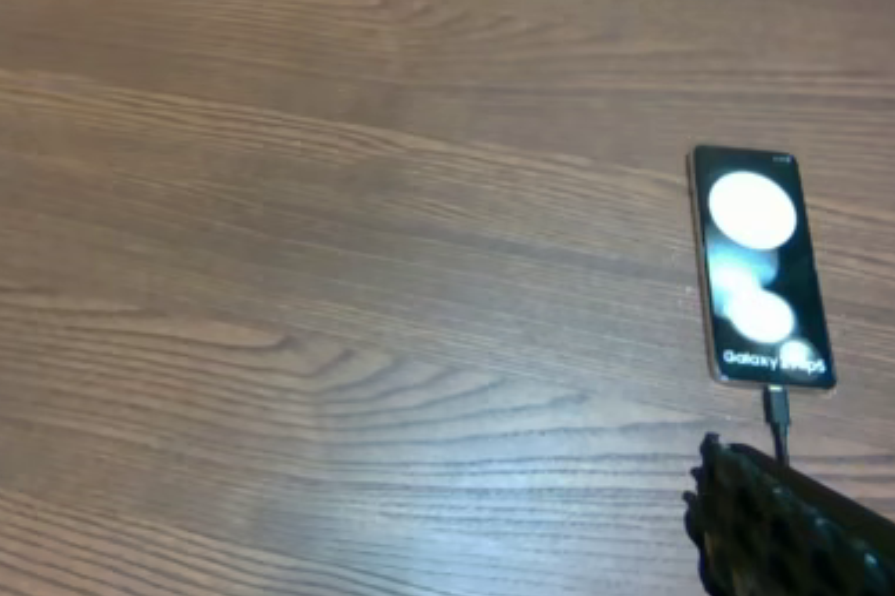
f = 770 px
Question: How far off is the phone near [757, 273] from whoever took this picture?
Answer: 19.1 in

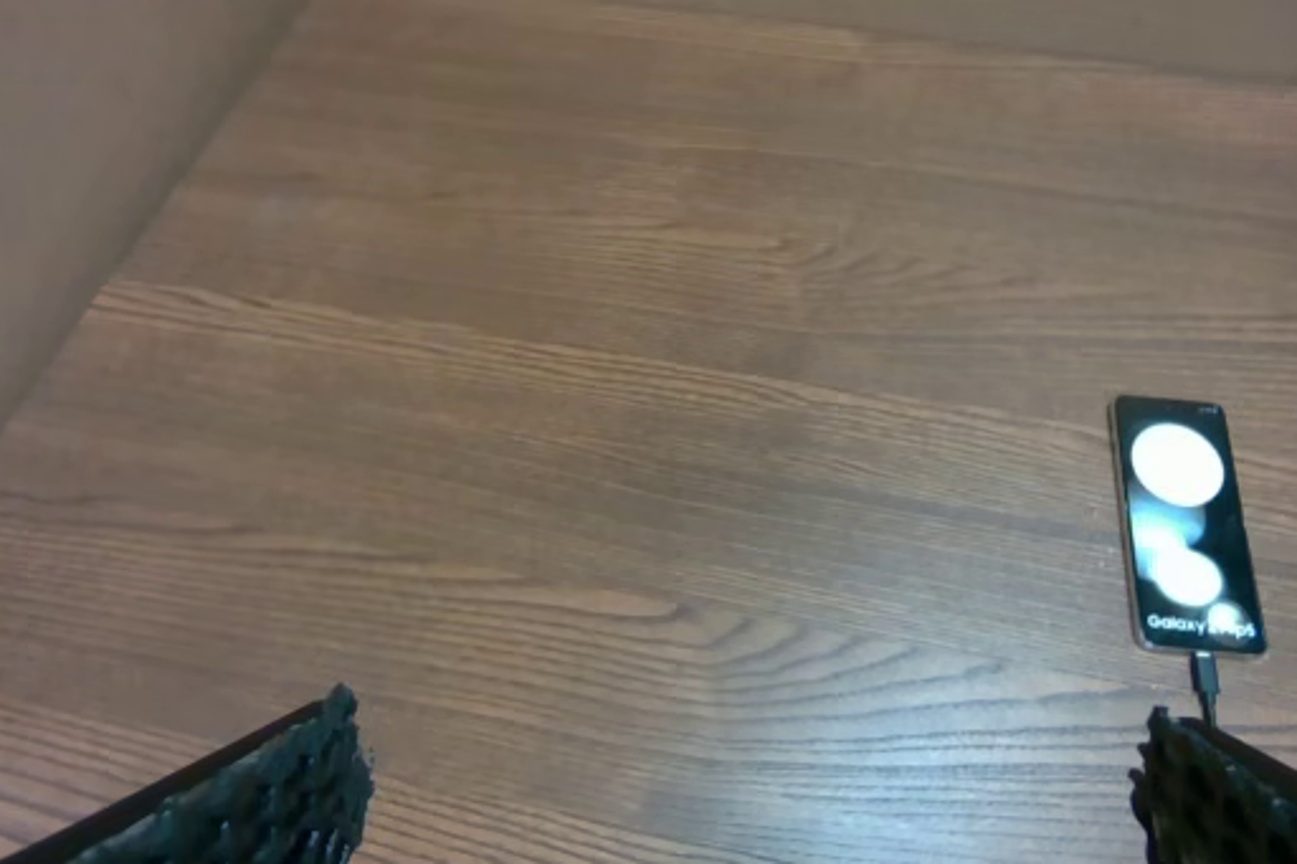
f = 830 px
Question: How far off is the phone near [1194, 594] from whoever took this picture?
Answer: 18.6 in

